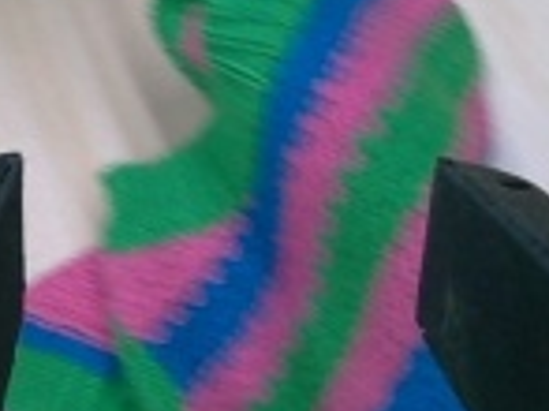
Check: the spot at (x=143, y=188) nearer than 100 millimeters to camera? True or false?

False.

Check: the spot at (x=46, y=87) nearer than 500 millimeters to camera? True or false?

True.

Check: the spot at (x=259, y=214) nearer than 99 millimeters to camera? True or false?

False.

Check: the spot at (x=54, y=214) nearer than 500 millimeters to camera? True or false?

True.

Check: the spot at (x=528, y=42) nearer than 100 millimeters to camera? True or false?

False.

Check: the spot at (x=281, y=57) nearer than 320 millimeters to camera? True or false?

True.

